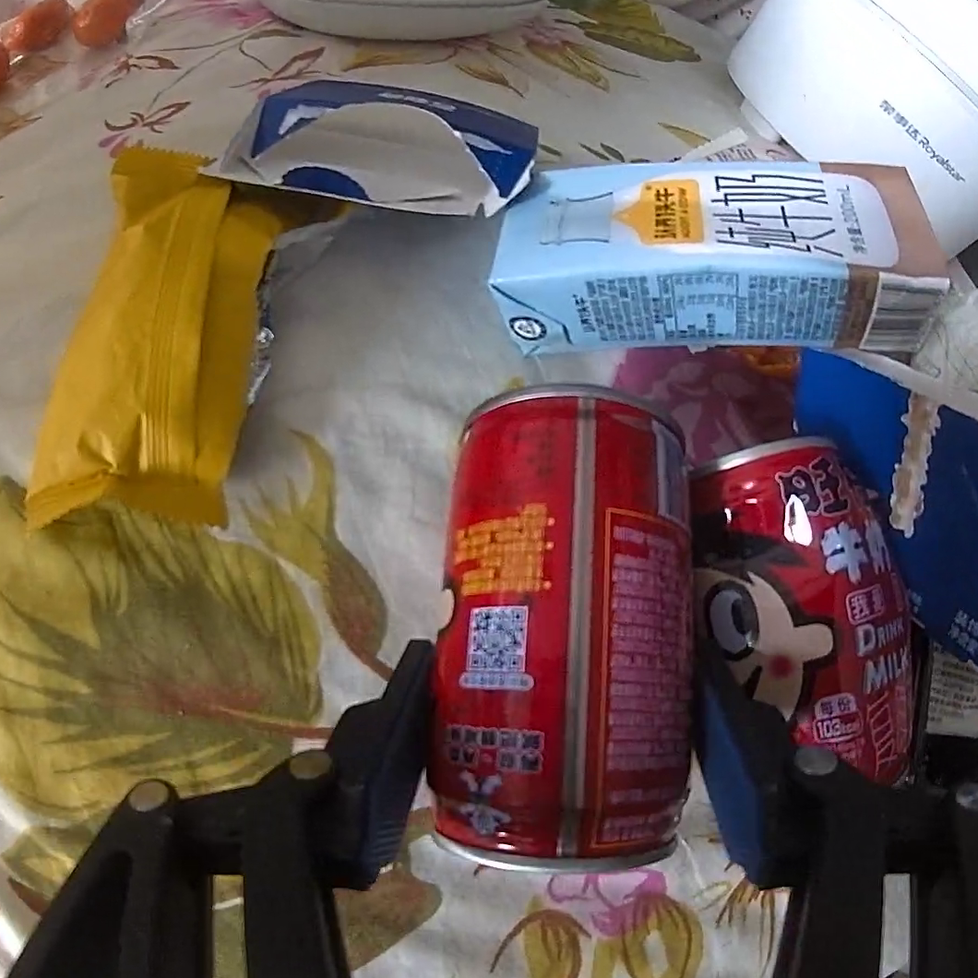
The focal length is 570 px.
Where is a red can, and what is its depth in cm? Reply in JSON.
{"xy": [566, 638], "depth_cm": 8.4}
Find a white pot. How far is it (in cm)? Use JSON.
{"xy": [827, 66], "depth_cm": 21.3}
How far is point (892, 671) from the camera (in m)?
0.108
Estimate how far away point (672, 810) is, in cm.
8.4
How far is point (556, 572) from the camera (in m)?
0.088
